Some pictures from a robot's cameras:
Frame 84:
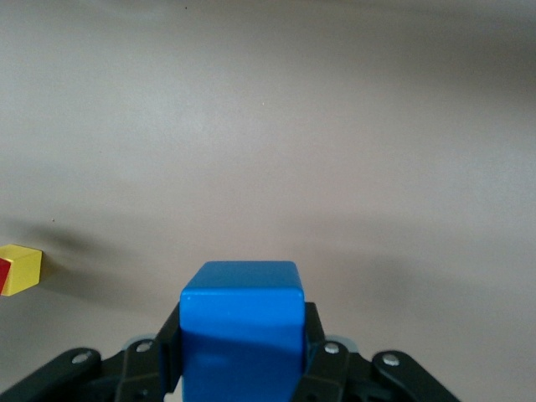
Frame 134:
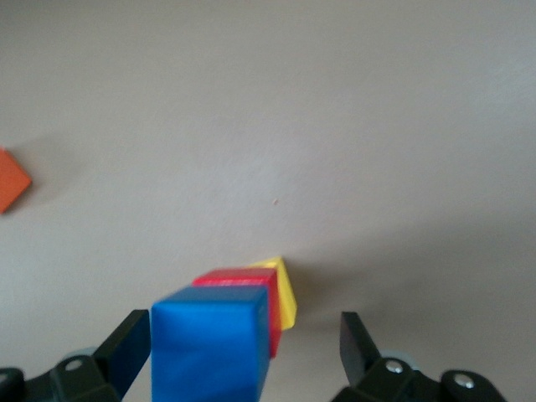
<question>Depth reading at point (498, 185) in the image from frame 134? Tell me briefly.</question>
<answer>About 0.272 m.</answer>
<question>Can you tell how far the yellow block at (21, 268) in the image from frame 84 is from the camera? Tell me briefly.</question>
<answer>Approximately 0.426 m.</answer>
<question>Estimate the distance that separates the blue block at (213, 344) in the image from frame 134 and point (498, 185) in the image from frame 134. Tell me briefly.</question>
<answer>Close to 0.266 m.</answer>
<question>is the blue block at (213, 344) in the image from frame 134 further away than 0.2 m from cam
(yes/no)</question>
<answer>no</answer>
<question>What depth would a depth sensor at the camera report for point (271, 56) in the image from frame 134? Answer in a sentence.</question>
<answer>I'd estimate 0.304 m.</answer>
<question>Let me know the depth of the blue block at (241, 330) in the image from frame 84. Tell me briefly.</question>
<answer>0.128 m.</answer>
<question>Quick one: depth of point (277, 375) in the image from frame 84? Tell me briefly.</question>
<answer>0.128 m, roughly.</answer>
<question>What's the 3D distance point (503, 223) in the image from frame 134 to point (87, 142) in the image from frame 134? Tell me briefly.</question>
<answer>About 0.392 m.</answer>
